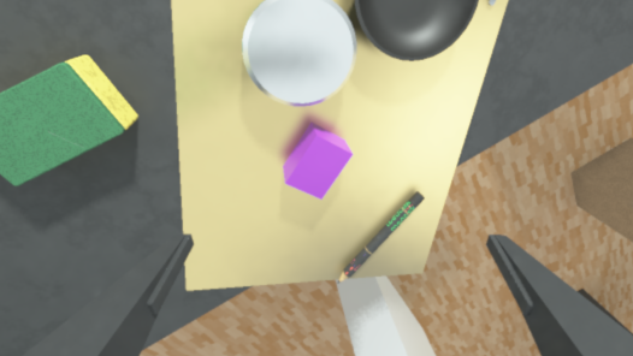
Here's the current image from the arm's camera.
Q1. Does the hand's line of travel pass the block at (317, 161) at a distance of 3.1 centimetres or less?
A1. No.

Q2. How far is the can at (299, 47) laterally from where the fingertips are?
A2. Left by 2.9 centimetres.

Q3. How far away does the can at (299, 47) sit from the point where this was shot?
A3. 22.7 centimetres.

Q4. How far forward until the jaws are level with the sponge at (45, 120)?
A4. 10.7 centimetres.

